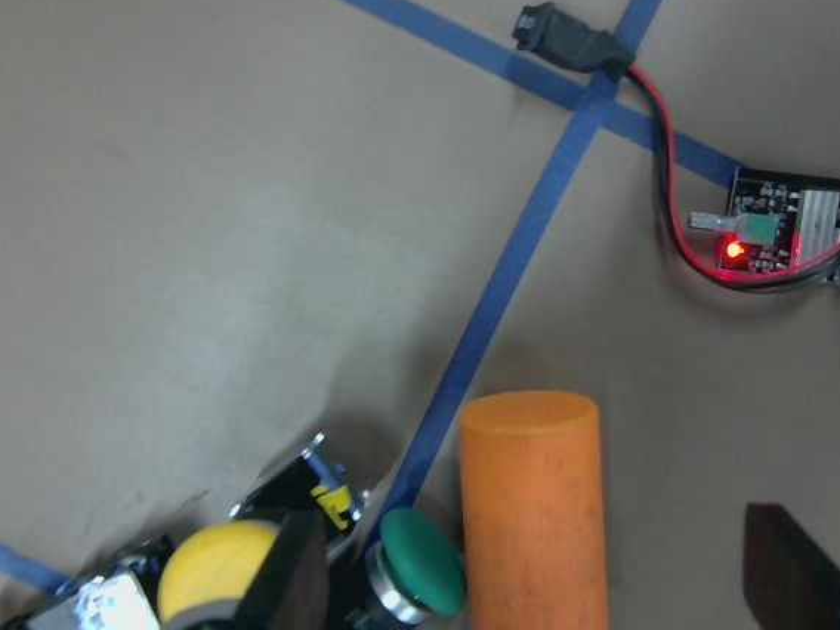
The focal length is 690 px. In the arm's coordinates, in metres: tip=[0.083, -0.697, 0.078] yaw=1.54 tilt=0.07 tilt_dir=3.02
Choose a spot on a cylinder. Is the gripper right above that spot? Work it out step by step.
Cylinder: at (528, 444)
Going straight down, the gripper lands at: (517, 461)
Gap right in the picture ≈ 0.003 m
Gap up in the picture ≈ 0.005 m
Picture right, in the arm's axes = (cos(yaw), sin(yaw)) = (cos(1.54), sin(1.54)) = (0.031, 1.000)
Picture up, in the arm's axes = (-sin(yaw), cos(yaw)) = (-1.000, 0.031)
Move = gap right * picture right + gap up * picture up = 0.003 * (0.031, 1.000) + 0.005 * (-1.000, 0.031) = (-0.005, 0.003) m
Goal = tip + move = (0.083, -0.697) + (-0.005, 0.003) = (0.078, -0.694) m
Length of the move = sqrt((-0.005)^2 + 0.003^2) = 0.006 m
Lined up (within 0.02 m)? 0.006 < 0.02, so yes
